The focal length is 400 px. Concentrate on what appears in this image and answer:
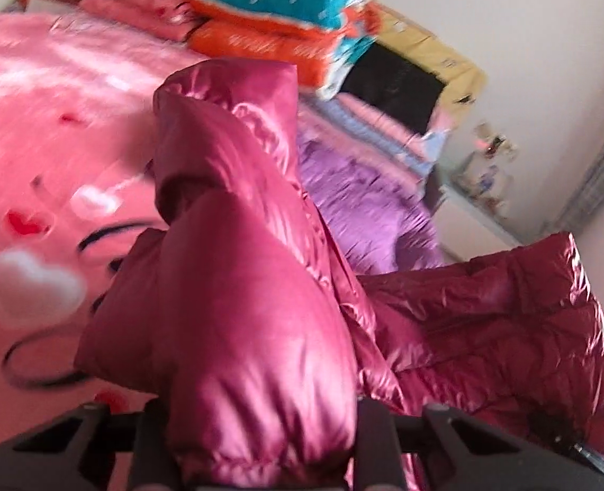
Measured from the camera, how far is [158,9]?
48.72 inches

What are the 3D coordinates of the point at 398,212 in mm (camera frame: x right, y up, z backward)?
(161, 56, -648)

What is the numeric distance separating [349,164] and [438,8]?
4.335 feet

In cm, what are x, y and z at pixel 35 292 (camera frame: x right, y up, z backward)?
(-21.8, -3.4, -27.0)

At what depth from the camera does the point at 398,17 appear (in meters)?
1.52

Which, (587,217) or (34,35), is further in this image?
(587,217)

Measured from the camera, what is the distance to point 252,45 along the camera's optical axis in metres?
1.22

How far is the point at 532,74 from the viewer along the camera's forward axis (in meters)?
1.47

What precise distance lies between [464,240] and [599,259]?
59.7 cm

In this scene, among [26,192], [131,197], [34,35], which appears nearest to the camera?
[26,192]

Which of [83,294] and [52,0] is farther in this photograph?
[52,0]

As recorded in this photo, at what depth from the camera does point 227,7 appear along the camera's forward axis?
1.18 m

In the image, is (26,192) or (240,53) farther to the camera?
(240,53)

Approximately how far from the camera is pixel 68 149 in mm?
452

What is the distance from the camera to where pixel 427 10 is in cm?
149.5

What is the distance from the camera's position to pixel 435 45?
1.52m

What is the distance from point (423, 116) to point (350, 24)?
1.382ft

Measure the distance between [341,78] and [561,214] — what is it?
1.09m

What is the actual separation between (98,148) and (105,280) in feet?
0.84

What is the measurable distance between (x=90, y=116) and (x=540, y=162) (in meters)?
1.83

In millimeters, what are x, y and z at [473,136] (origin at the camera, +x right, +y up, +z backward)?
(797, 516, -1674)

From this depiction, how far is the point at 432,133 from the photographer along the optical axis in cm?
137.5

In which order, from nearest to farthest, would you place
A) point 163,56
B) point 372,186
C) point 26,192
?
point 26,192
point 372,186
point 163,56
